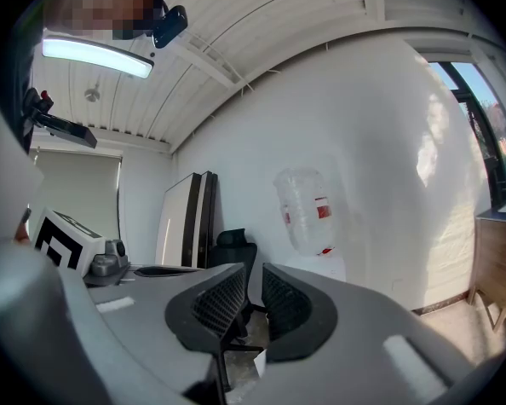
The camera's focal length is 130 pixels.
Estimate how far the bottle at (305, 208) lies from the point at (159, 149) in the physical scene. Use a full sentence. The point at (159, 149) and the bottle at (305, 208) are 9.2 ft apart.
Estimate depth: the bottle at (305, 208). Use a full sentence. The z-distance from the camera to the bottle at (305, 208) is 1.9 ft.
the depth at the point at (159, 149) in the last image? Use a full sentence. The camera's distance to the point at (159, 149) in the last image comes out to 7.0 ft.
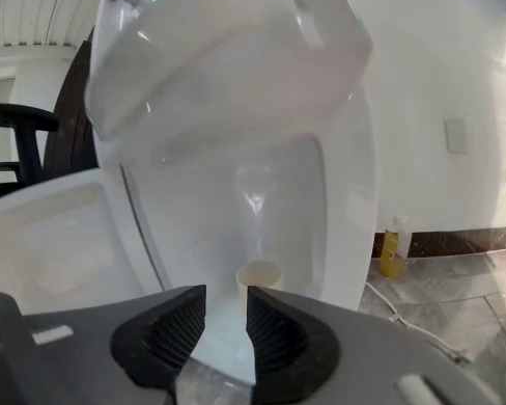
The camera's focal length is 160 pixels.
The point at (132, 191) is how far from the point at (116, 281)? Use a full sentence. distance from the point at (116, 281) to the point at (132, 191) is roughly 0.5 ft
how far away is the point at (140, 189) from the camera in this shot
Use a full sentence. The z-distance from the camera to the point at (140, 189) is 0.6 ft.
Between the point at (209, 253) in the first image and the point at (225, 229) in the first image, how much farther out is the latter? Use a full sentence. The point at (225, 229) in the first image is farther from the camera than the point at (209, 253) in the first image by 0.7 ft.
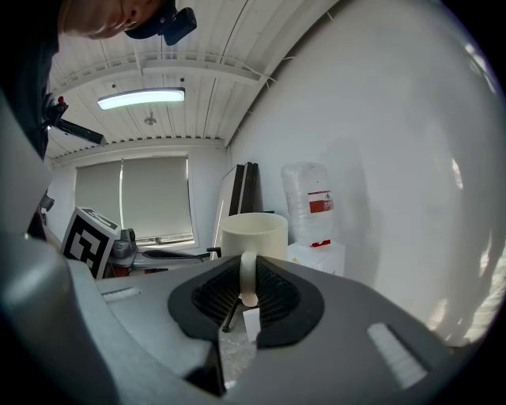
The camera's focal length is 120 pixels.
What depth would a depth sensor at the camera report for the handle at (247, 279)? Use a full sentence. From the lens, the handle at (247, 279) is about 0.3 ft away.
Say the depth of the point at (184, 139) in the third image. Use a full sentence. The distance between the lens and the point at (184, 139) in the third image is 7.9 ft.
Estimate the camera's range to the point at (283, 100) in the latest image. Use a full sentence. The point at (283, 100) in the latest image sits 3.7 ft from the camera.
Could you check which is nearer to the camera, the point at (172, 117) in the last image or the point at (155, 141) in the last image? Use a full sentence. The point at (172, 117) in the last image and the point at (155, 141) in the last image differ in depth, and the closer of them is the point at (172, 117) in the last image.
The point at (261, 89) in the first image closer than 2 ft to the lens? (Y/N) N
